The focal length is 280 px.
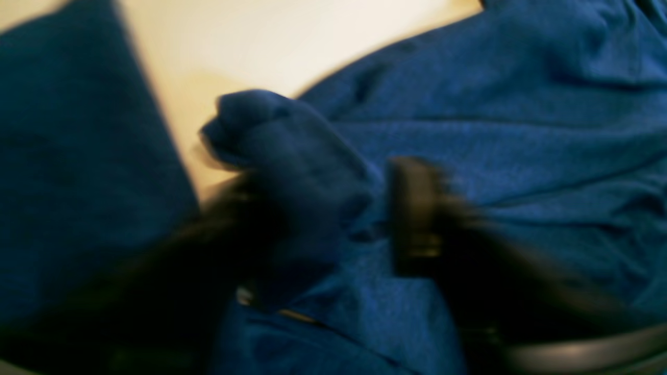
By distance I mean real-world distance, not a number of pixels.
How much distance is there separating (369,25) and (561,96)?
4.60 inches

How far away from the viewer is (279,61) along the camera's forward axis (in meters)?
0.139

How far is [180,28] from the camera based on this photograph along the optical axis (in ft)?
0.423

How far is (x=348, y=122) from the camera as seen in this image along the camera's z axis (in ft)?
0.428

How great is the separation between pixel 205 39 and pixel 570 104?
0.655 ft

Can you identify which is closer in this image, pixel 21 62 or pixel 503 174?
pixel 21 62

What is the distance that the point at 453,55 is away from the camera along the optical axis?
144 millimetres

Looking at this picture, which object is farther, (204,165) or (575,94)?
(575,94)

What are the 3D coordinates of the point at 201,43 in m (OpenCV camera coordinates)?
(-0.064, -0.068, 0.130)

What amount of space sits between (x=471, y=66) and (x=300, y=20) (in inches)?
3.59

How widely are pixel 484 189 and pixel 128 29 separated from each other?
180 millimetres

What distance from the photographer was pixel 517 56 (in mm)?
151

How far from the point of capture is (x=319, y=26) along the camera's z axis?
0.478 feet

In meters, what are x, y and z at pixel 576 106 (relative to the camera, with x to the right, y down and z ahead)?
(0.138, -0.049, 0.163)

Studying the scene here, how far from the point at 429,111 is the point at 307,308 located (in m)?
0.108

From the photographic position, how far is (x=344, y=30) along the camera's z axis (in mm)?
149

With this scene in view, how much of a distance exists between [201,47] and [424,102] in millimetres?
108

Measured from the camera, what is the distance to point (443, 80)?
5.57 inches

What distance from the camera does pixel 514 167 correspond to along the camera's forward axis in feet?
0.490

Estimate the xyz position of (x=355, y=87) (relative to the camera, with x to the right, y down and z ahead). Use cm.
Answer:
(0.8, -4.8, 13.2)
